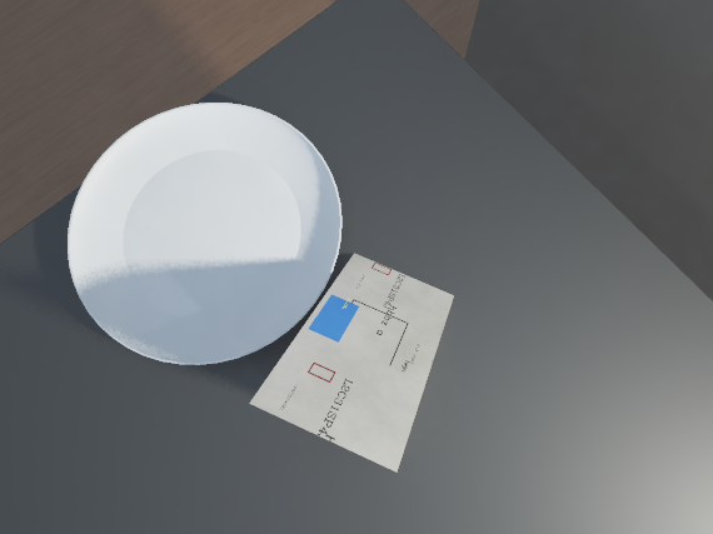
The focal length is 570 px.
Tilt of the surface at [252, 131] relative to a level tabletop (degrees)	24
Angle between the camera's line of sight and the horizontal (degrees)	77
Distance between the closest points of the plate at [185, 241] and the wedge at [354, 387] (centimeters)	0.7
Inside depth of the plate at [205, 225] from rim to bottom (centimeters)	2.3
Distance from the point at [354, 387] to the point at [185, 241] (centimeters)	24.8
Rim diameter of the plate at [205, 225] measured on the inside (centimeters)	25.5
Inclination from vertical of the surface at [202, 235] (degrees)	90
